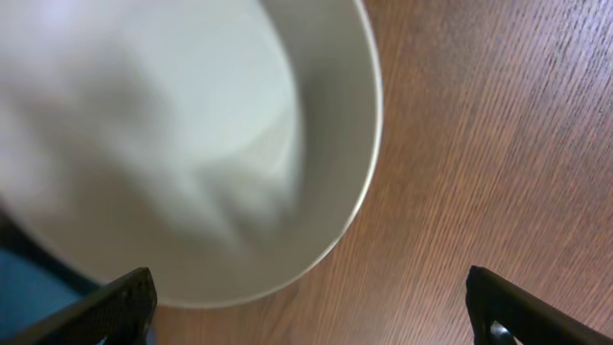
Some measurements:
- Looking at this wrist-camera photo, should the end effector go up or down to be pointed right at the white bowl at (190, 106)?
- Up
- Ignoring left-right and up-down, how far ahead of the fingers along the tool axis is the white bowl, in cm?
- 10.5 cm
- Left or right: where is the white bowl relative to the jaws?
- Left
